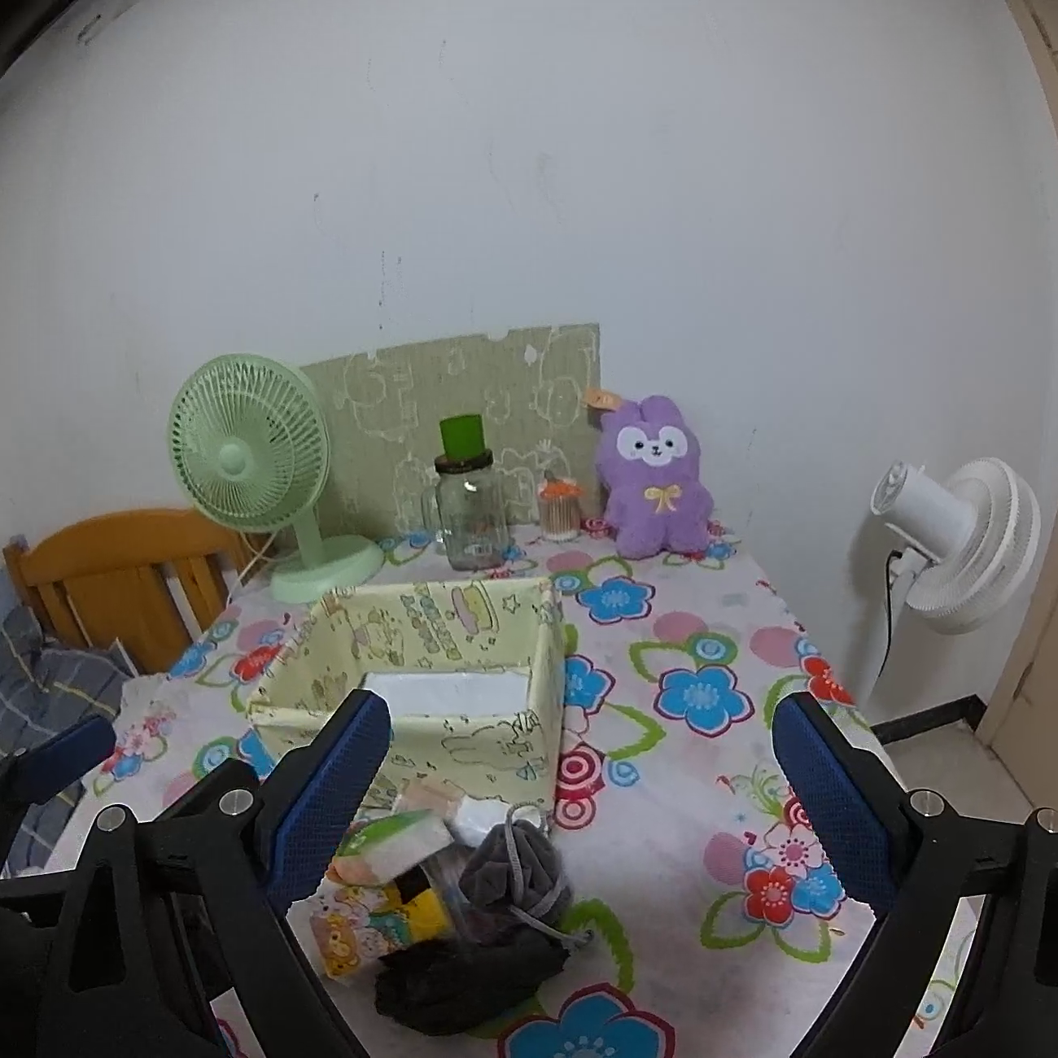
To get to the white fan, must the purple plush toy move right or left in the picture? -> Right.
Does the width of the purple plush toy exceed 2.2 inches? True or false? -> True.
